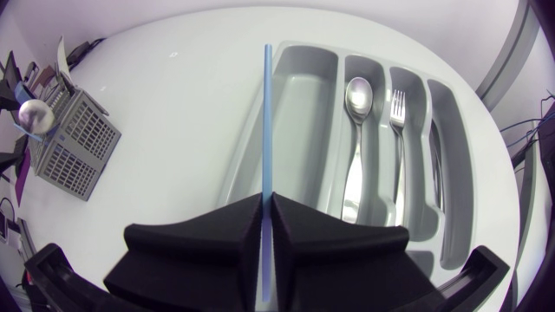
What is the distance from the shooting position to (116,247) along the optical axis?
7.19 inches

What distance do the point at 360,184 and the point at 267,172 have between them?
0.146 metres

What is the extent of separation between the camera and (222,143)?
24.9 cm

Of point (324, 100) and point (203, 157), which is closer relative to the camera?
point (203, 157)

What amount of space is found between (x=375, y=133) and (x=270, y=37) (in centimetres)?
28.9

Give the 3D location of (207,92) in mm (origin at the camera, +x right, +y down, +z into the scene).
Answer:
(-100, -87, 301)

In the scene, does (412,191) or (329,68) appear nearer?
(412,191)

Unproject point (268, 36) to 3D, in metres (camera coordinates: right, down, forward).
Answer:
(-0.002, -0.231, 0.372)

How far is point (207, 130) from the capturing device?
262 millimetres

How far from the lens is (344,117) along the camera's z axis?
24.7 centimetres

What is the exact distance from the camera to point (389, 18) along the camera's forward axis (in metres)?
0.404

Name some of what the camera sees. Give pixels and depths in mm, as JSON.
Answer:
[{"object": "organizer", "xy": [299, 113], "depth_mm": 258}]

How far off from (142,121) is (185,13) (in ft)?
1.685

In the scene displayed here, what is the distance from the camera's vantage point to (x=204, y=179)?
0.740ft

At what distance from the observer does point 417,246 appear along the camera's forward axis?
0.403 ft

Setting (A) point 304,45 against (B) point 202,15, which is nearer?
(A) point 304,45

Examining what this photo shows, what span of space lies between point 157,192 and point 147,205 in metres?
0.023

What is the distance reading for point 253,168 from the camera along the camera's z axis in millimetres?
208
